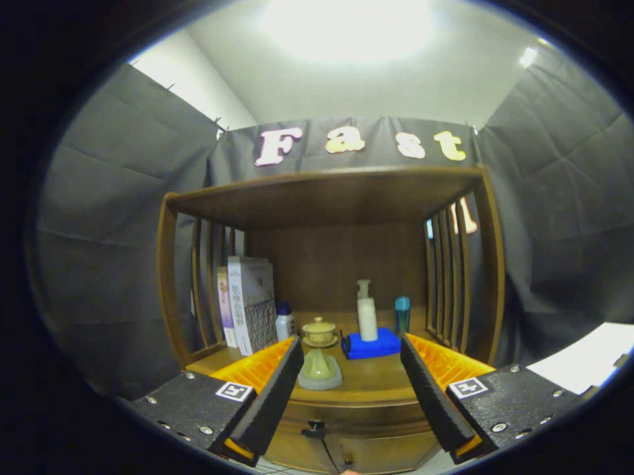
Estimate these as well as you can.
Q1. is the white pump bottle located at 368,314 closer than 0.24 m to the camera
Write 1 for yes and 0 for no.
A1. 0

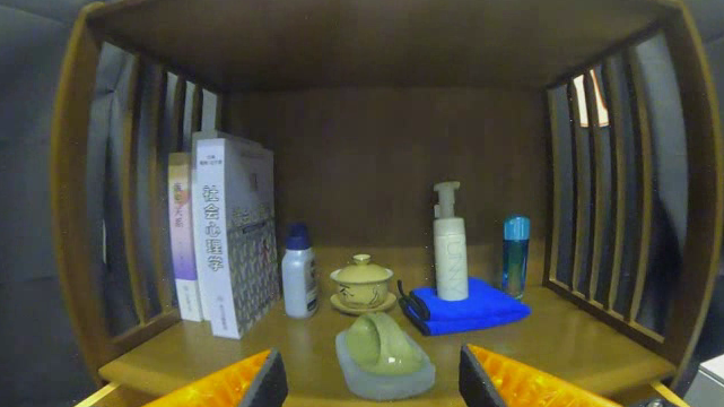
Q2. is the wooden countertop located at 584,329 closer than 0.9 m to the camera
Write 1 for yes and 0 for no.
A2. 1

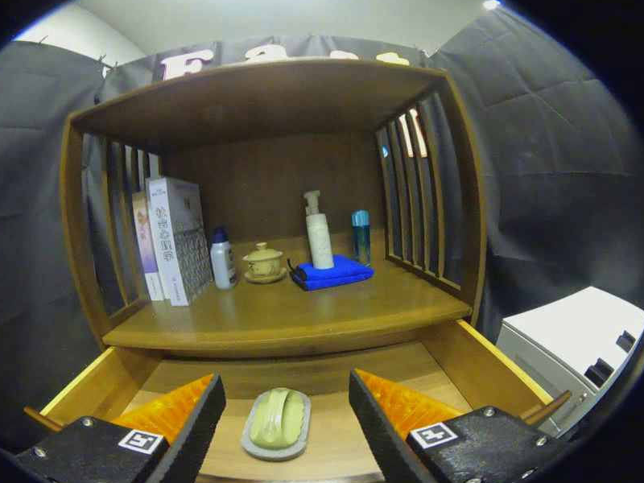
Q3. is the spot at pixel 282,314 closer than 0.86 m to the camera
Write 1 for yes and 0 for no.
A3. 1

